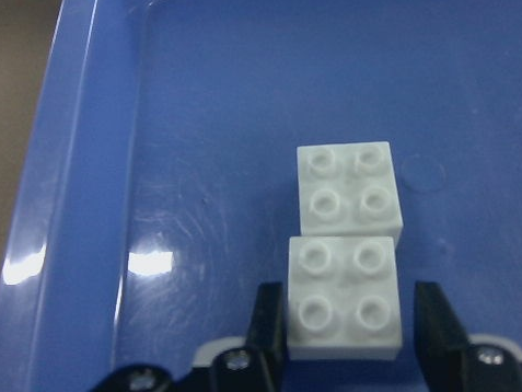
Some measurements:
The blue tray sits 235mm from the camera.
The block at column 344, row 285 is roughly 31mm across.
